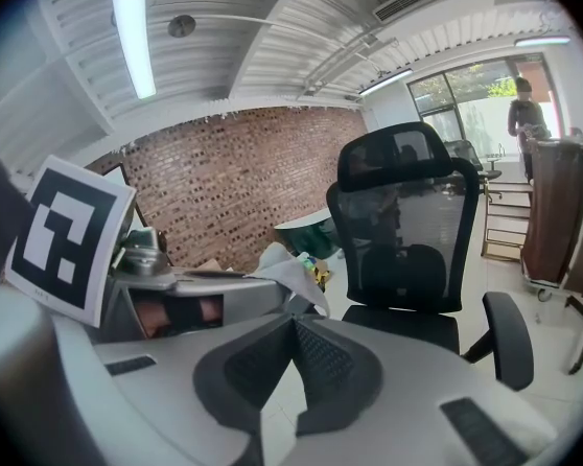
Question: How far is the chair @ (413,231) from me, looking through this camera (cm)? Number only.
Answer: 41.9

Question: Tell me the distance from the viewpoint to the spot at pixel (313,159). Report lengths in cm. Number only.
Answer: 256.1

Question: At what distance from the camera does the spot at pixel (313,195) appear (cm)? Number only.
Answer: 260.2

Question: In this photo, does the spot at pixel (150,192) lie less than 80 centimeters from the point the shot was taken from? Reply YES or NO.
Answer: NO

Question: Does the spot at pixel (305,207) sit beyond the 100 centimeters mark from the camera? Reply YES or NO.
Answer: YES

